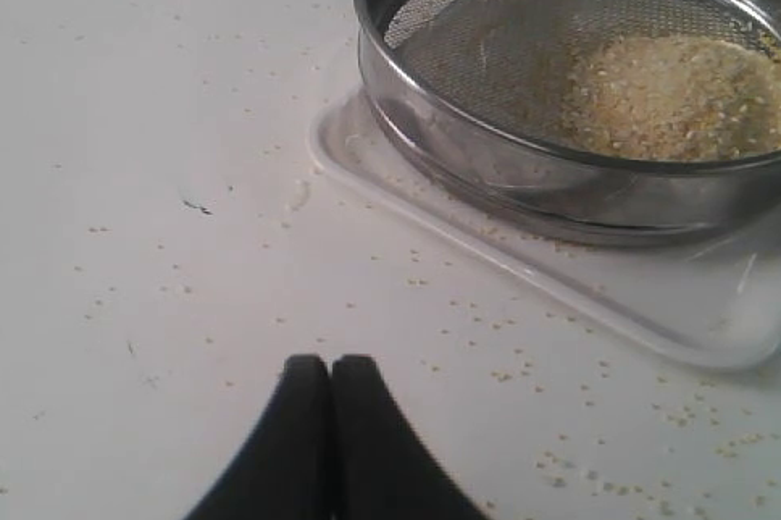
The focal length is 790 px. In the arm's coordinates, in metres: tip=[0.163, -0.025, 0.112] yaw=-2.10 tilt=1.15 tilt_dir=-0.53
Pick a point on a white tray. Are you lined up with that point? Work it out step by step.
White tray: at (707, 318)
Where the gripper would land if lowered straight down: below the image
Offset right in the image ≈ 0.135 m
Offset up in the image ≈ 0.106 m
Image right, in the arm's axes = (cos(yaw), sin(yaw)) = (cos(-2.10), sin(-2.10)) = (-0.505, -0.863)
Image up, in the arm's axes = (-sin(yaw), cos(yaw)) = (0.863, -0.505)
Move = offset right × image right + offset up × image up = 0.135 × (-0.505, -0.863) + 0.106 × (0.863, -0.505) = (0.023, -0.170) m
New position = tip + move = (0.163, -0.025) + (0.023, -0.170) = (0.186, -0.195) m
Distance to move = √(0.023² + (-0.170)²) = 0.172 m
Lined up (within 0.02 m)? 0.172 ≥ 0.02, so no
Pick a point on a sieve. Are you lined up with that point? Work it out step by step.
Sieve: at (594, 44)
Where the gripper would land if lowered straight down: below the image
Offset right in the image ≈ 0.129 m
Offset up in the image ≈ 0.256 m
Image right, in the arm's axes = (cos(yaw), sin(yaw)) = (cos(-2.10), sin(-2.10)) = (-0.505, -0.863)
Image up, in the arm's axes = (-sin(yaw), cos(yaw)) = (0.863, -0.505)
Move = offset right × image right + offset up × image up = 0.129 × (-0.505, -0.863) + 0.256 × (0.863, -0.505) = (0.156, -0.241) m
New position = tip + move = (0.163, -0.025) + (0.156, -0.241) = (0.319, -0.266) m
Distance to move = √(0.156² + (-0.241)²) = 0.287 m
Lined up (within 0.02 m)? 0.287 ≥ 0.02, so no
